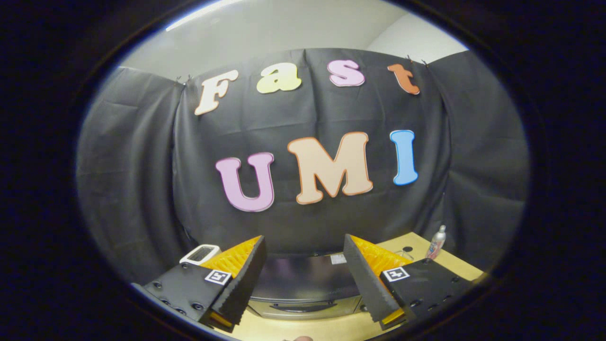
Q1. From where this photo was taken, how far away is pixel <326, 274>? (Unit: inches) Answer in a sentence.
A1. The range from the camera to pixel <326, 274> is 18.4 in.

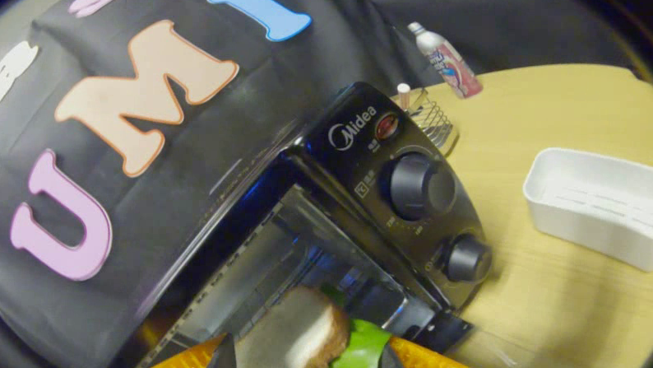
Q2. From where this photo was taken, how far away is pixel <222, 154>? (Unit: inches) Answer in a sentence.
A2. The range from the camera to pixel <222, 154> is 22.0 in.

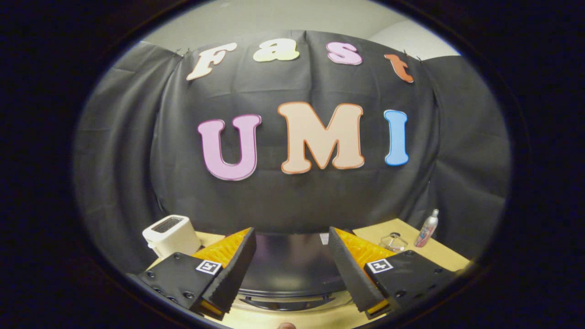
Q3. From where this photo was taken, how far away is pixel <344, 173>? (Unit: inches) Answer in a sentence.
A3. The range from the camera to pixel <344, 173> is 24.1 in.

